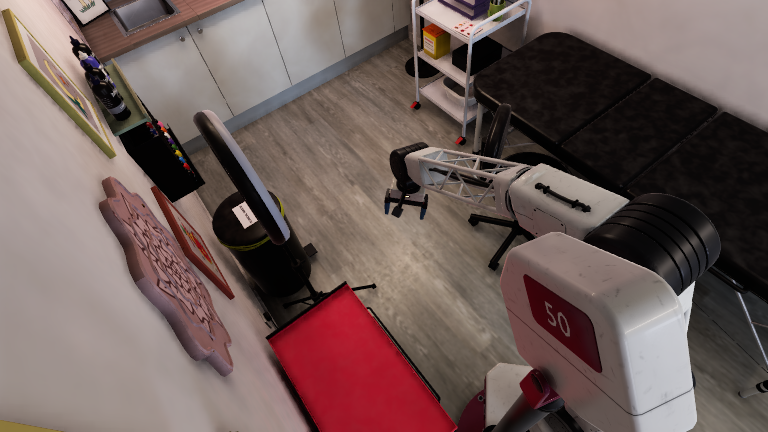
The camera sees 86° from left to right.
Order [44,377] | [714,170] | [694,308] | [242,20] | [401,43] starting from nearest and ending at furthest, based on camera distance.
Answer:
1. [44,377]
2. [714,170]
3. [694,308]
4. [242,20]
5. [401,43]

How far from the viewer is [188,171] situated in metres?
1.549

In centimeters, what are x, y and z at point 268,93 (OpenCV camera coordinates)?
(-85.8, -91.0, 308.6)

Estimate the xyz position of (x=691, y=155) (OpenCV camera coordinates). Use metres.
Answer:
(1.271, -0.250, 1.716)

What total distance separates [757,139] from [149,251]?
224.0 cm

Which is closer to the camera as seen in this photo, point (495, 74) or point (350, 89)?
point (495, 74)

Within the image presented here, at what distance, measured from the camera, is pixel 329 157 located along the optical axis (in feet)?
9.567

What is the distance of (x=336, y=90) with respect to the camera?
10.898 ft

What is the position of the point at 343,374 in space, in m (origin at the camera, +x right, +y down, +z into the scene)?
(-0.131, 0.514, 1.347)

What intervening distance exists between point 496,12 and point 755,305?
1.992 meters

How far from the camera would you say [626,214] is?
1.862 ft

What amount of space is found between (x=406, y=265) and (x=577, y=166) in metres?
1.041

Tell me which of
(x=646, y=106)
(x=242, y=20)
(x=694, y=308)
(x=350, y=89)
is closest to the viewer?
(x=646, y=106)

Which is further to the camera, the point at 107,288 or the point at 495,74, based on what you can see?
the point at 495,74

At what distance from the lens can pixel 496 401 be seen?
1296 mm

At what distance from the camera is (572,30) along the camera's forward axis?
2270 millimetres

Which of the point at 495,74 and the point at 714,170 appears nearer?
the point at 714,170

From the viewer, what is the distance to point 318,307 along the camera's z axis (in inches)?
58.56

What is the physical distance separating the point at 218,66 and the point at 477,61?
1666 millimetres

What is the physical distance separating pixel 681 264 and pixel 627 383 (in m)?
0.232

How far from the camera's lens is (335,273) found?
2.395 m

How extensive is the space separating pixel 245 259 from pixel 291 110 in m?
1.630

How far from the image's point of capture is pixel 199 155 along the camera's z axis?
3.066 m
